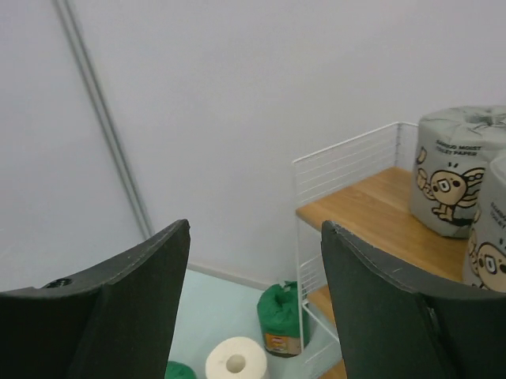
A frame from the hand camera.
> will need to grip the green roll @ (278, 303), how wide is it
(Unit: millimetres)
78 millimetres
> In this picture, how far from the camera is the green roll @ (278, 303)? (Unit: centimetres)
63.8 centimetres
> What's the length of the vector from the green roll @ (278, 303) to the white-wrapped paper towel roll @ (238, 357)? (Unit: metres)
0.130 metres
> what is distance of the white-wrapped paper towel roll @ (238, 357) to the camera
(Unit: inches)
22.3 inches
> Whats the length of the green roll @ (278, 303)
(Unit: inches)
5.8 inches
